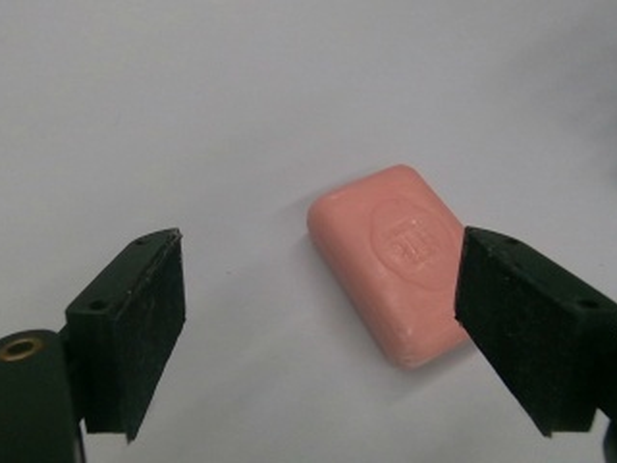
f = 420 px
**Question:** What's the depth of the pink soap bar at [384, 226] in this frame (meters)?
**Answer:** That's 0.169 meters.

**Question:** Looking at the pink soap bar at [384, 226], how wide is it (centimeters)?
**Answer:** It measures about 5.4 centimeters.

